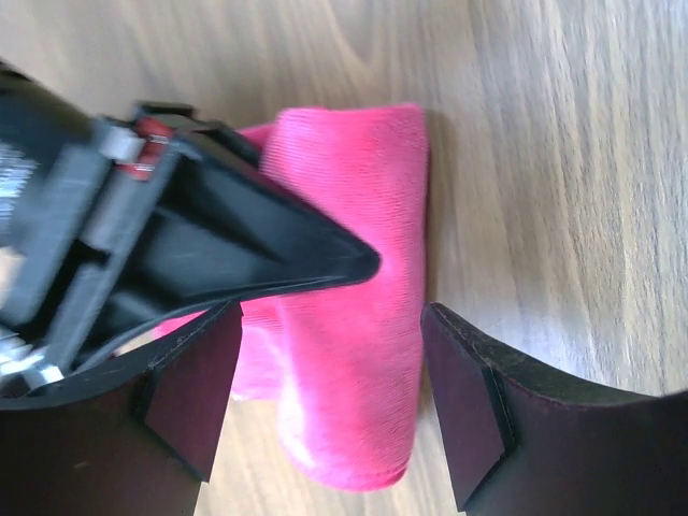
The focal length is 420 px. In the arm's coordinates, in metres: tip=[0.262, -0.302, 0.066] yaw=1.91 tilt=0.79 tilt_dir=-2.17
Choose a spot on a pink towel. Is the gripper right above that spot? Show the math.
Pink towel: pixel (335, 354)
Going straight down, the gripper lands at: (365, 289)
Gap right in the picture: about -0.008 m
Gap up in the picture: about -0.027 m
Picture right, in the arm's axes = (cos(yaw), sin(yaw)) = (cos(1.91), sin(1.91)) = (-0.333, 0.943)
Picture up, in the arm's axes = (-sin(yaw), cos(yaw)) = (-0.943, -0.333)
Move = gap right * picture right + gap up * picture up = -0.008 * (-0.333, 0.943) + (-0.027) * (-0.943, -0.333) = (0.028, 0.001) m
Goal = tip + move = (0.262, -0.302) + (0.028, 0.001) = (0.290, -0.301) m
Length of the move = sqrt(0.028^2 + 0.001^2) = 0.028 m
Lined up (within 0.02 m)? 0.028 >= 0.02, so no
